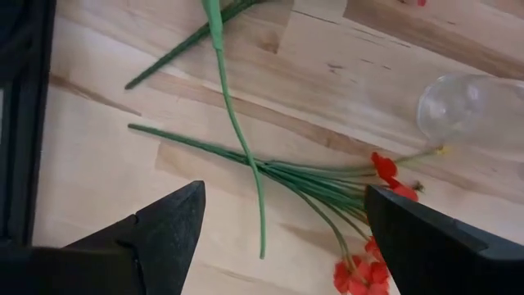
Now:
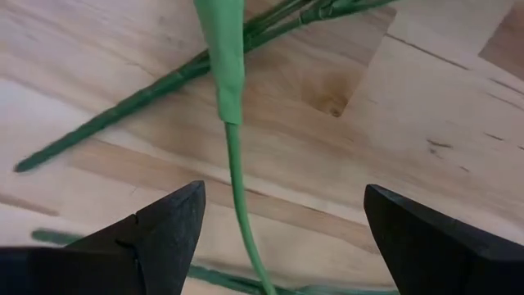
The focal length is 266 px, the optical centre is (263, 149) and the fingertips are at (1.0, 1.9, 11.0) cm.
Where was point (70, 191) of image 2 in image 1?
[147, 100]
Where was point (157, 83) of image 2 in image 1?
[187, 40]
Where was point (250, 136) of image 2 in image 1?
[233, 66]
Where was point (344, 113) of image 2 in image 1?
[278, 51]
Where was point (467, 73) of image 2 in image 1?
[339, 26]
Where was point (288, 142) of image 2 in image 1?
[252, 69]
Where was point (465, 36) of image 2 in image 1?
[332, 7]
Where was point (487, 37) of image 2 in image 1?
[344, 6]
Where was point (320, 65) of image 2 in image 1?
[262, 28]
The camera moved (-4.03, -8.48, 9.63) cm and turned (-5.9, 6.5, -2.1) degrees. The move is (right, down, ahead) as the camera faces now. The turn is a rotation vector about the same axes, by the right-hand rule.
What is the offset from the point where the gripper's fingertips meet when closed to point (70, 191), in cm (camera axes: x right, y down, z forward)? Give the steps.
Same point in image 1: (147, 100)
Lens distortion: small
Without the rotation = (147, 100) rotated by (5.9, -6.5, 2.1) degrees = (108, 62)
Shift in y = 62 - 191 = -129 px
Pixels from centre = 62 - 149 = -87 px
Depth = (focal length × move down - pixels from centre × move ahead) / shift = (266 × (-8.48) - (-87) × 9.63) / (-129) = (-2255.68 - (-837.81)) / (-129) = -1417.87 / (-129) = 11.0 cm
Right of the camera = (x - centre x) × depth / focal length = (70 - 263) × 11.0 / 266 = -8.0 cm
Down from the camera = (y - centre y) × depth / focal length = (191 - 149) × 11.0 / 266 = 1.7 cm
Offset = (right, down, depth) - fingertips = (-8.0, 1.7, 11.0) - (1.0, 1.9, 11.0) = (-9.0, -0.2, 0.0) cm
Between the fingers? no
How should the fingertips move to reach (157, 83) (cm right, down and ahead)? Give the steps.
Same point in image 1: (187, 40)
Lens distortion: small
Without the rotation = (187, 40) rotated by (5.9, -6.5, 2.1) degrees = (153, -2)
Shift in y = -2 - 83 = -85 px
Pixels from centre = -2 - 149 = -151 px
Depth = (focal length × move down - pixels from centre × move ahead) / shift = (266 × (-8.48) - (-151) × 9.63) / (-85) = (-2255.68 - (-1454.13)) / (-85) = -801.55 / (-85) = 9.4 cm
Right of the camera = (x - centre x) × depth / focal length = (157 - 263) × 9.4 / 266 = -3.7 cm
Down from the camera = (y - centre y) × depth / focal length = (83 - 149) × 9.4 / 266 = -2.3 cm
Offset = (right, down, depth) - fingertips = (-3.7, -2.3, 9.4) - (1.0, 1.9, 11.0) = (-4.7, -4.2, -1.6) cm
Between the fingers? no
